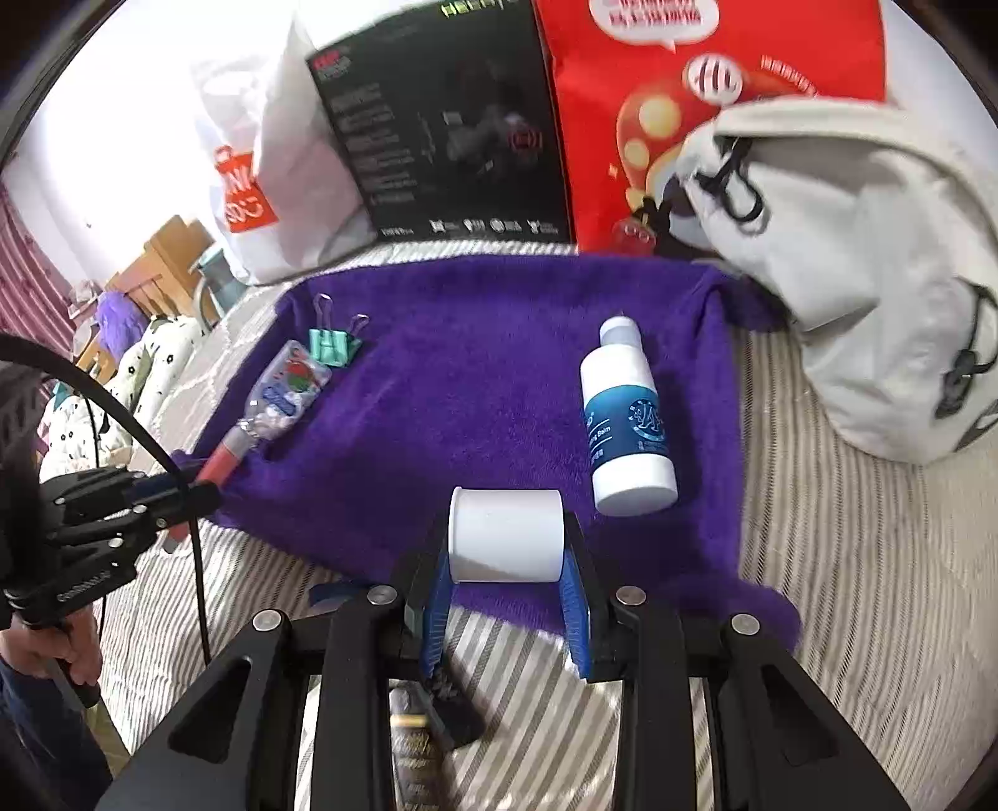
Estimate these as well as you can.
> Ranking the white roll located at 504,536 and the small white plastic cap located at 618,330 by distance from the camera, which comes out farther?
The small white plastic cap
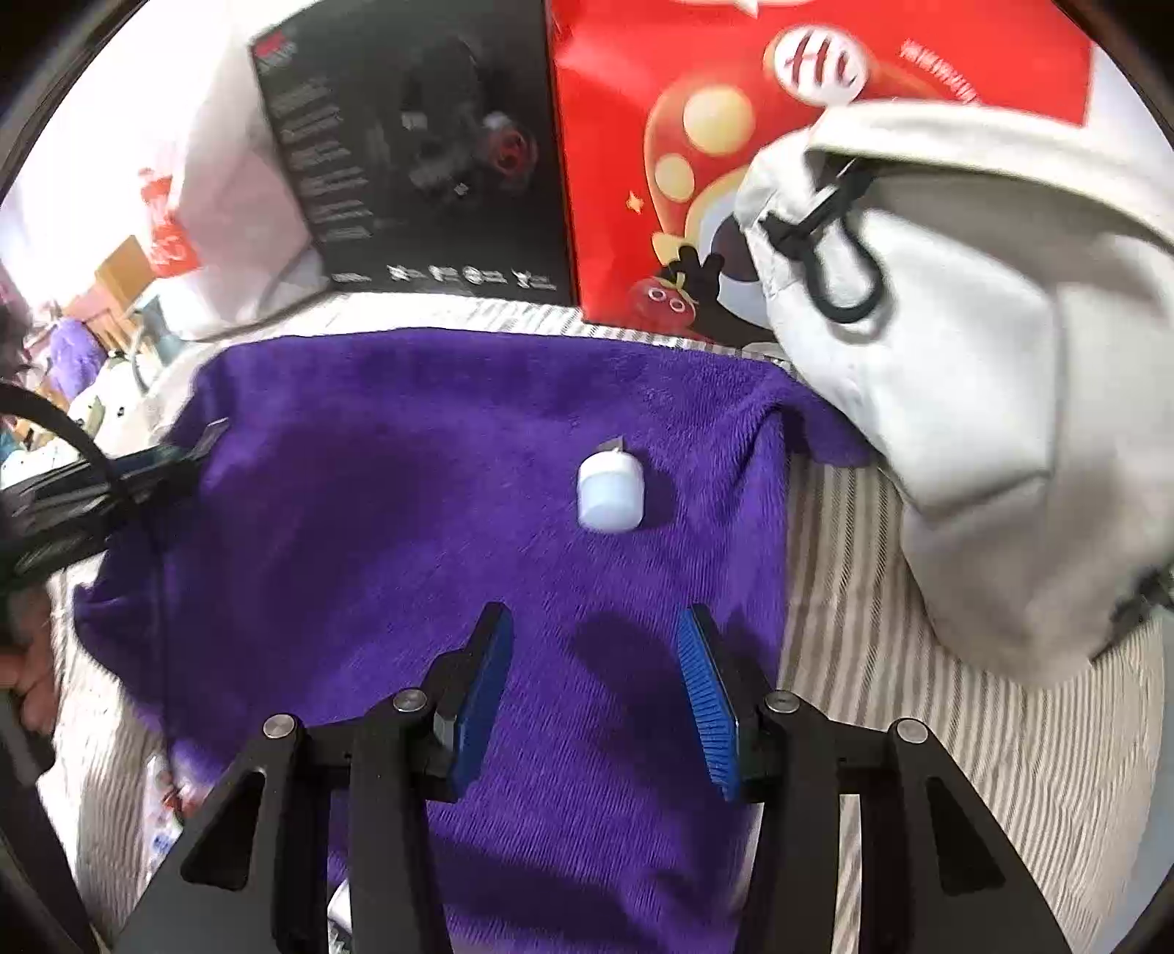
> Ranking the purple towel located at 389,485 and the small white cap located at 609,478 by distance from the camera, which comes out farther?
The purple towel
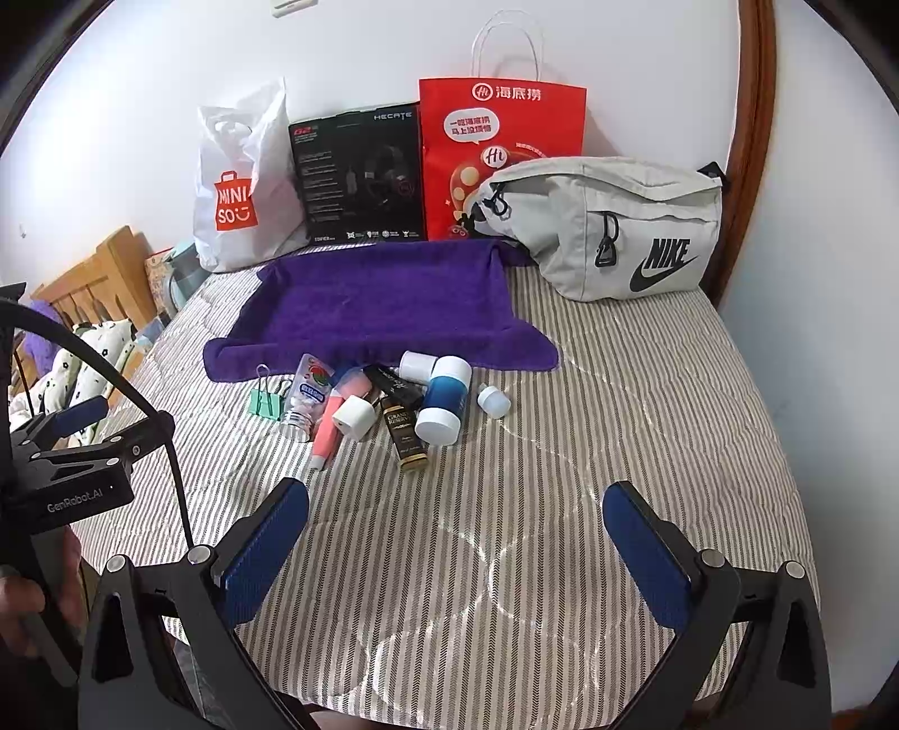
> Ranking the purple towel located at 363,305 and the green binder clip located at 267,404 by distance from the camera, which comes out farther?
The purple towel
